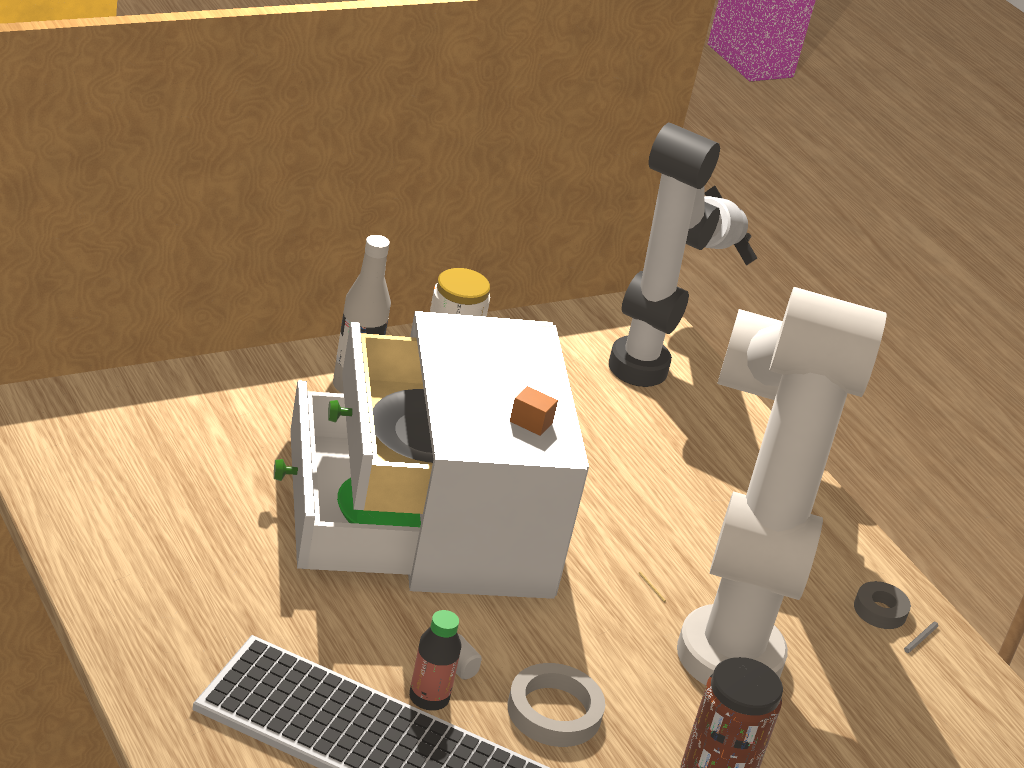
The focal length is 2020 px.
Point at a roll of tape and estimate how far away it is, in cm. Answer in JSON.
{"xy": [552, 727], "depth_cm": 225.1}
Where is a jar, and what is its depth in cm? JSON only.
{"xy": [735, 716], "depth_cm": 215.7}
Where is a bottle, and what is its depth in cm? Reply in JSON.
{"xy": [436, 662], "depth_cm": 223.0}
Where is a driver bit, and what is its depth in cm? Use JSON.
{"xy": [921, 637], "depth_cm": 251.6}
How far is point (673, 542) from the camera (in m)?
2.594
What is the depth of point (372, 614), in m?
2.384
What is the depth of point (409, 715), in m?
2.237
